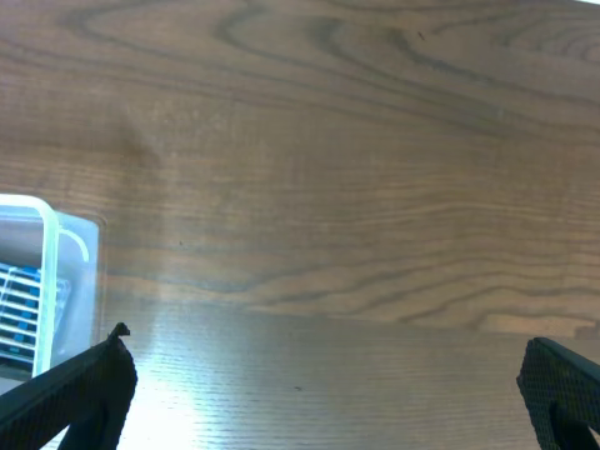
**Question:** Roughly how far is pixel <490, 425> from pixel <120, 281> in the actual scene in cm?
**Answer:** roughly 37.1 cm

**Question:** Measure the straight-line distance from pixel <263, 143> to pixel <324, 204>. Give it in cm.
**Answer:** roughly 8.2 cm

**Question:** Checking: how far is pixel <120, 281> from my camera right now in cm?
**Answer:** roughly 37.2 cm

**Question:** What is the direct line distance between pixel <195, 36> and pixel <86, 305> in cm?
**Answer:** roughly 26.6 cm

**Question:** Work out how far pixel <116, 121> is from the camera's viewpoint. Give it in cm.
**Answer:** roughly 38.1 cm

**Question:** What's the depth to pixel <490, 425> in cm?
**Answer:** roughly 37.7 cm

**Question:** What's the range from the camera to pixel <324, 204> in cm?
**Answer:** roughly 38.4 cm

**Question:** Pixel <195, 36> is how far from the camera in cm?
**Answer:** roughly 39.0 cm

